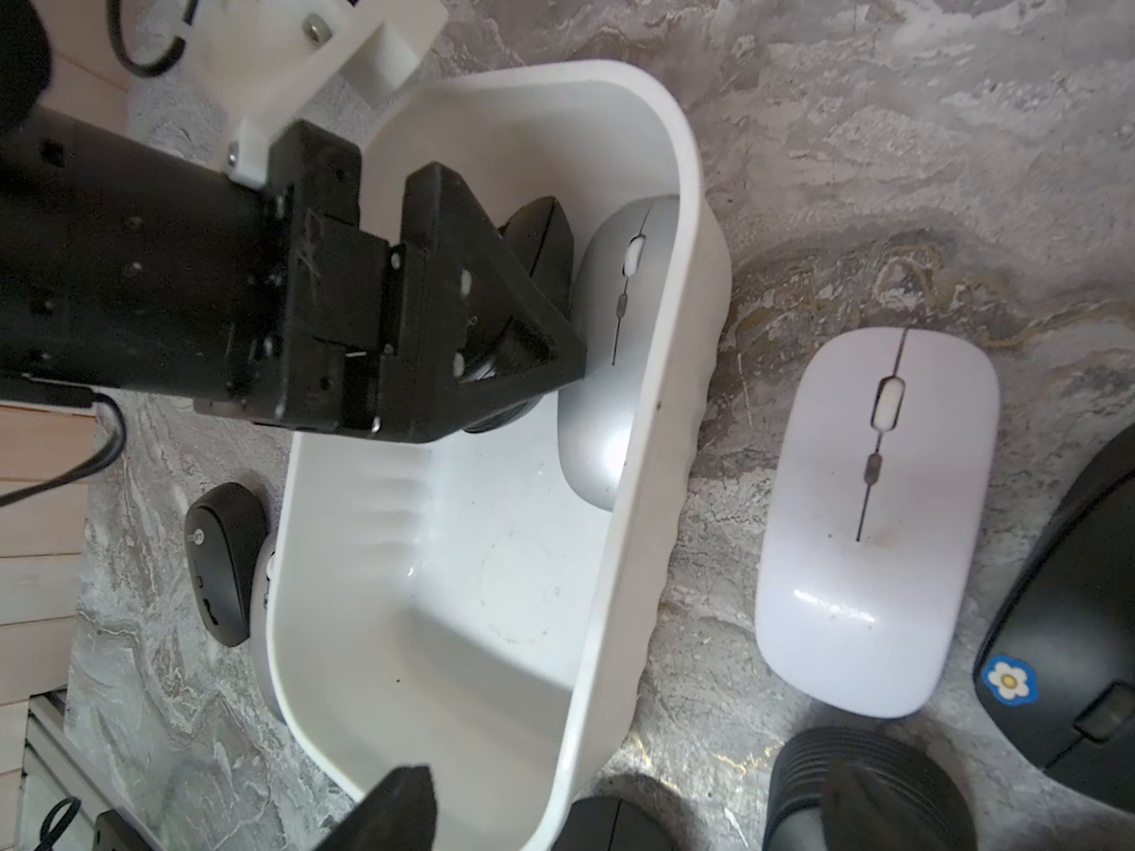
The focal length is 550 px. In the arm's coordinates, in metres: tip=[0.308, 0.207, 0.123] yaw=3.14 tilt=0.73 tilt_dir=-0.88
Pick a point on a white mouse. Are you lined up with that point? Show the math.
White mouse: pixel (876, 516)
Where the gripper would land if lowered vertically: (782, 669)
Offset right in the picture ≈ 0.031 m
Offset up in the picture ≈ 0.046 m
Picture right, in the arm's axes = (cos(yaw), sin(yaw)) = (cos(3.14), sin(3.14)) = (-1.000, 0.002)
Picture up, in the arm's axes = (-sin(yaw), cos(yaw)) = (-0.002, -1.000)
Move = offset right × picture right + offset up × picture up = 0.031 × (-1.000, 0.002) + 0.046 × (-0.002, -1.000) = (-0.031, -0.046) m
Target = tip + move = (0.308, 0.207) + (-0.031, -0.046) = (0.277, 0.161) m
Length of the move = √((-0.031)² + (-0.046)²) = 0.055 m
Lined up (within 0.02 m)? 0.055 ≥ 0.02, so no
